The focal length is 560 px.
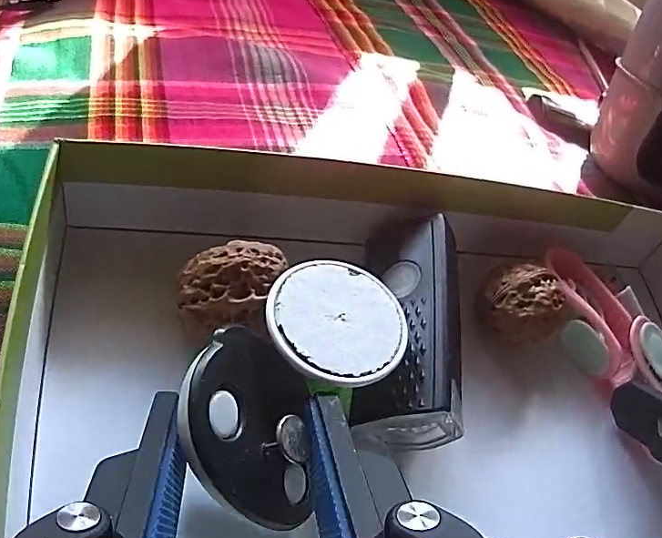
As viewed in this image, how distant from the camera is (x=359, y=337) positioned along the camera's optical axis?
128mm

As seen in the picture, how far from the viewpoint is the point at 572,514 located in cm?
15.0

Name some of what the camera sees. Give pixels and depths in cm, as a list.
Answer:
- black round disc (250, 430): 11.0 cm
- white box (335, 186): 16.4 cm

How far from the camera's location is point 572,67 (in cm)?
37.2

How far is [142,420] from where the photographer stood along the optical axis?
13.1 centimetres

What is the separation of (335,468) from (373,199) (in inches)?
3.78

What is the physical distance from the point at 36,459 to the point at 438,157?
194 mm

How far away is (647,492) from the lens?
6.40 inches

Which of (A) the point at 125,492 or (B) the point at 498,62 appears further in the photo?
(B) the point at 498,62

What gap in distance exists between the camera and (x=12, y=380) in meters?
0.099

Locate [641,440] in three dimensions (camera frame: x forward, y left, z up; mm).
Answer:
(162, -106, -56)

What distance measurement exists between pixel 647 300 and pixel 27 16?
0.319 metres

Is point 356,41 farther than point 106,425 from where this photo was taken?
Yes

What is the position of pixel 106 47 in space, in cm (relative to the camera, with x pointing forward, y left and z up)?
(22.2, 9.8, 10.0)

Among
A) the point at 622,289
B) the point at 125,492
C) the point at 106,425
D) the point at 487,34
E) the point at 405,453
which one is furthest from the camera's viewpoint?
the point at 487,34

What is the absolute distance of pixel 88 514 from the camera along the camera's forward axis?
74mm

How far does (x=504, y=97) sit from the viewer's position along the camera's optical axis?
298 millimetres

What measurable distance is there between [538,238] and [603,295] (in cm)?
3.3
